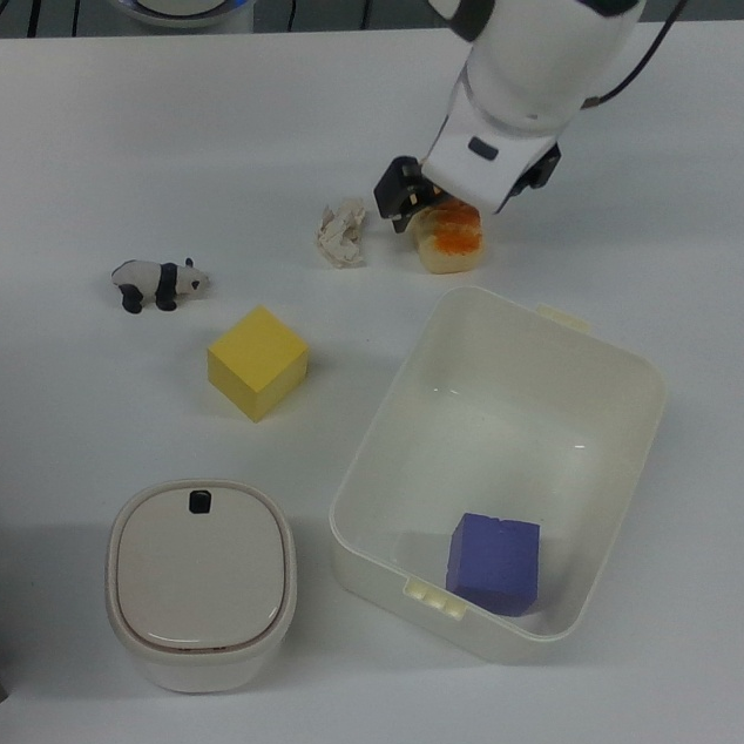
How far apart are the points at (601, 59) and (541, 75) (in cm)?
3.8
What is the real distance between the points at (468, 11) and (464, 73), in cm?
6.4
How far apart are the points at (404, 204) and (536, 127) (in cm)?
17.8
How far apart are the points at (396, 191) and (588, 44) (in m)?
0.240
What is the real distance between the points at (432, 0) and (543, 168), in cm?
22.1
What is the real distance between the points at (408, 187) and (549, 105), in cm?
16.0
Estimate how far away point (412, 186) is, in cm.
84.9
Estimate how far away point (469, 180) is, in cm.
74.8
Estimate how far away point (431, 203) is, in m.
0.884
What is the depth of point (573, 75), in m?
0.676
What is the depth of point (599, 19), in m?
0.631
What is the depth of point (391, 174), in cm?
86.8
